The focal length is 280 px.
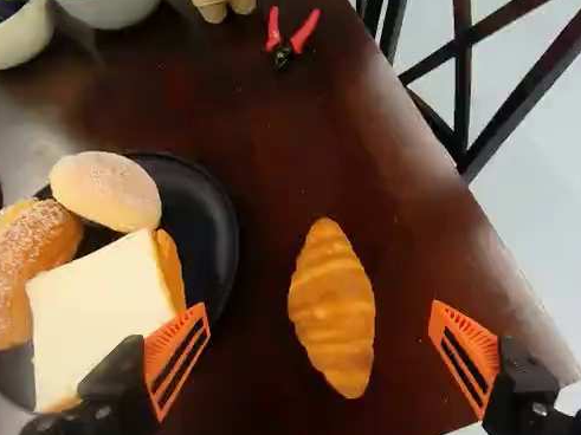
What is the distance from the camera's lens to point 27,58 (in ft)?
1.60

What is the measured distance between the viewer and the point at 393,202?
280mm

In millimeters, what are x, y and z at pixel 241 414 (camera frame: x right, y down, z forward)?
(-39, 155, 209)

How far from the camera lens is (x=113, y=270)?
0.24m

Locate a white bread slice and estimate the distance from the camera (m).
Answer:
(101, 305), 0.223 m

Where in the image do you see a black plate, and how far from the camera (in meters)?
(210, 224), 0.292 meters

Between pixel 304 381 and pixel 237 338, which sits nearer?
pixel 304 381

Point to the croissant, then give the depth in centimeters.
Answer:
(331, 305), 19.6 centimeters

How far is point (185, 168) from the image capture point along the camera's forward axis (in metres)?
0.32

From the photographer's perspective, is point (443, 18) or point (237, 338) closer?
point (237, 338)

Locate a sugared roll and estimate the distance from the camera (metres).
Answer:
[11,274], 0.244 metres

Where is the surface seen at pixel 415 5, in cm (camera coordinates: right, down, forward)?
(71.1, -119.1, 166.4)

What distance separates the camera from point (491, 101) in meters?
1.27

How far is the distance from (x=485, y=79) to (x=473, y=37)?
43.10 inches

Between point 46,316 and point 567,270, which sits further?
point 567,270

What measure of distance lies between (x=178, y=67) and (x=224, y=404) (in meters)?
0.43

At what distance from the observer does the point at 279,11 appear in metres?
0.47

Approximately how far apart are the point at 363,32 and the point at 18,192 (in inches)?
19.02

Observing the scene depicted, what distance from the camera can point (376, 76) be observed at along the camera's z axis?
372 millimetres

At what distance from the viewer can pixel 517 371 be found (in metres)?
0.10

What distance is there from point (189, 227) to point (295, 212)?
0.350 feet

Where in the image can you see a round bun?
(108,189)
